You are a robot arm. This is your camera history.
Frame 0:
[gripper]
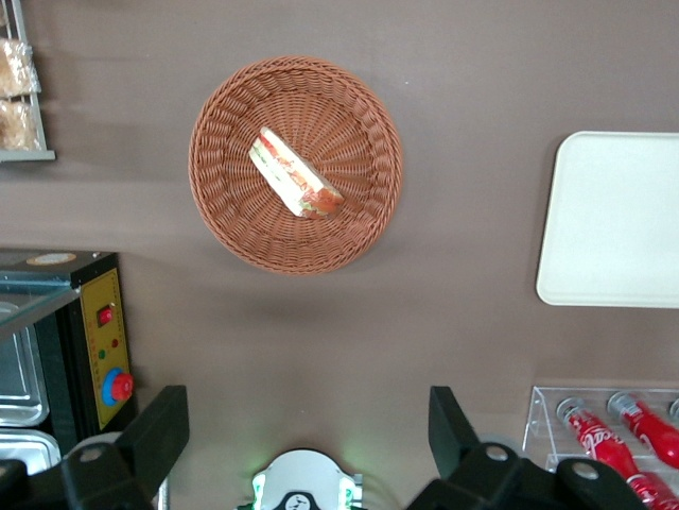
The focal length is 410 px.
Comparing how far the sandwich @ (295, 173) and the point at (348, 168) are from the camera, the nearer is the sandwich @ (295, 173).
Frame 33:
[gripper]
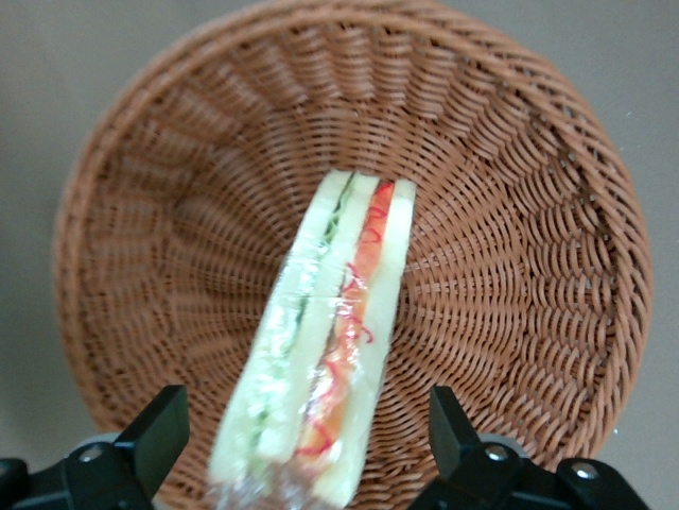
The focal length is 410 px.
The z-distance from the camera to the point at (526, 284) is 23.6 centimeters.
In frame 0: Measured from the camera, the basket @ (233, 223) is 60.6 centimeters away.
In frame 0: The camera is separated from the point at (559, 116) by 58.4 centimeters.
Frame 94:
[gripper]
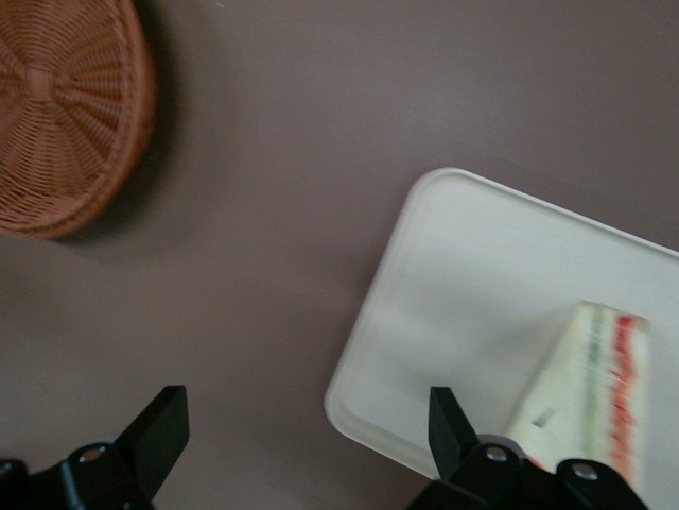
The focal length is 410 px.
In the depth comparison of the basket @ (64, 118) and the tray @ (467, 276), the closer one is the tray.
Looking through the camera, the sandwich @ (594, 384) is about 33.6 centimeters away.
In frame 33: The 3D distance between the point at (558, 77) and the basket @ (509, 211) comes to 7.4 centimeters.
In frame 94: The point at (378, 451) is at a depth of 39.6 centimeters.
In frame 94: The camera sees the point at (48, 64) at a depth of 40.4 centimeters.
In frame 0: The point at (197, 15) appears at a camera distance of 55.7 centimeters.
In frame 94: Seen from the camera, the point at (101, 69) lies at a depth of 38.9 centimeters.
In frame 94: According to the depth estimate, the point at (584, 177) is 31.4 centimeters from the camera.
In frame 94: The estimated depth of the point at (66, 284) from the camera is 45.9 centimeters.
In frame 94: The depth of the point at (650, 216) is 30.7 centimeters.
